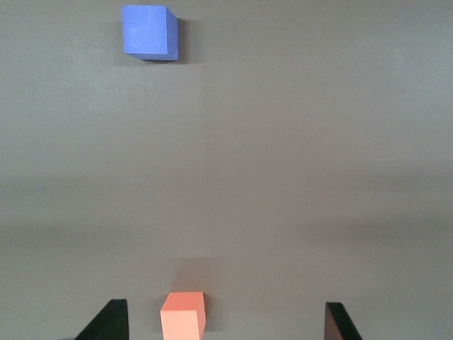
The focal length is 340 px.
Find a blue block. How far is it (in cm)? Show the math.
Pixel: (150, 26)
Opposite edges: (123, 32), (177, 32)
Span in the image = 177 − 123 = 54 px
Real span ≈ 7.4 cm
Distance from the camera = focal length × real span ÷ span in the image = 340 × 7.4 ÷ 54 = 46.6 cm
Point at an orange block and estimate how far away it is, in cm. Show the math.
Pixel: (183, 310)
Opposite edges: (161, 319), (205, 317)
Span in the image = √((205 − 161)² + (319 − 317)²) = 44 px
Real span ≈ 7.5 cm
Distance from the camera = focal length × real span ÷ span in the image = 340 × 7.5 ÷ 44 = 58.0 cm
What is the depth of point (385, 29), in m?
0.495
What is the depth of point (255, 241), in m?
0.574
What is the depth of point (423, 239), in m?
0.567
